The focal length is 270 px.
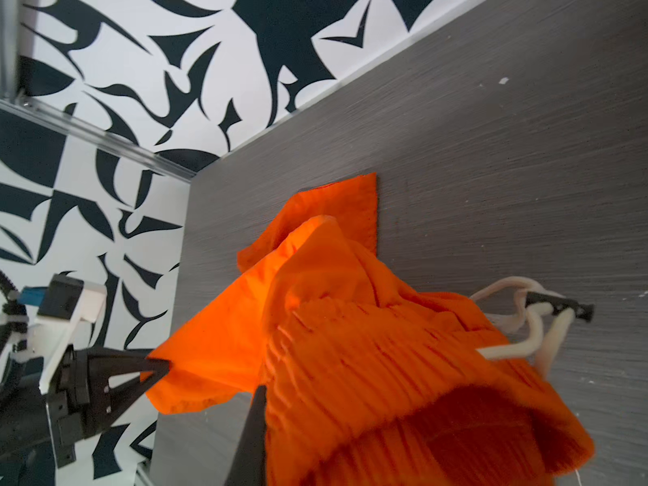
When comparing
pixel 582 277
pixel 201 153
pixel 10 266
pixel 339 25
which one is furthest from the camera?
pixel 201 153

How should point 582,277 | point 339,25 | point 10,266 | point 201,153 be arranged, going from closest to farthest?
1. point 582,277
2. point 339,25
3. point 10,266
4. point 201,153

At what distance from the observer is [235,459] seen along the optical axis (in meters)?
0.061

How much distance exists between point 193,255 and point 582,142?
684 millimetres

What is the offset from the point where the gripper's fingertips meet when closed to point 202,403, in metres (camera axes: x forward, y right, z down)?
(0.234, -0.141, 0.139)

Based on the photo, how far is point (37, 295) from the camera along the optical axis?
0.693 ft

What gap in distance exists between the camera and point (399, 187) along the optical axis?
13.96 inches

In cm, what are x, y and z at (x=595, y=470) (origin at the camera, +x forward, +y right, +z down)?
(21.9, 18.8, 14.9)

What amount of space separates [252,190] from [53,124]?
0.482m

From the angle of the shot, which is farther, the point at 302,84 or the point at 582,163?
the point at 302,84

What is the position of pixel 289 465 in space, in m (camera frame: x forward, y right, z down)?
(0.057, -0.007, 0.044)

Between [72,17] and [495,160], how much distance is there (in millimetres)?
605

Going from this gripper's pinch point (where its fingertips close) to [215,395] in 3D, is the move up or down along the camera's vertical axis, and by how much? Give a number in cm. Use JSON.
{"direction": "down", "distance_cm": 12.3}

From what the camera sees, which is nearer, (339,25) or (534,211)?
(534,211)

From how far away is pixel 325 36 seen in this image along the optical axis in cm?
41.7

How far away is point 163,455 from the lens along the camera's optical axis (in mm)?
559

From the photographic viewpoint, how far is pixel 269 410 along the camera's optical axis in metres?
0.067

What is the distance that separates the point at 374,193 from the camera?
0.370m

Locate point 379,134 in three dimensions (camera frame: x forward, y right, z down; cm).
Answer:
(39.0, 7.3, -14.0)

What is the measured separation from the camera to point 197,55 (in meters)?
0.441

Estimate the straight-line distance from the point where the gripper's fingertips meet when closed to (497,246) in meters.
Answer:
0.262

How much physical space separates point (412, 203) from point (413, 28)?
250mm

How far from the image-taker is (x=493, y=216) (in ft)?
0.946

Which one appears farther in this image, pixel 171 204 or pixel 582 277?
pixel 171 204

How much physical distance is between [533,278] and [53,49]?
0.739 metres

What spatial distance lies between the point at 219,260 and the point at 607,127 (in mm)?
572

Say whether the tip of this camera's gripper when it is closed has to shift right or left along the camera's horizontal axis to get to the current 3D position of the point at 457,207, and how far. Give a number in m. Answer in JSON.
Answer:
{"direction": "right", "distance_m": 0.152}
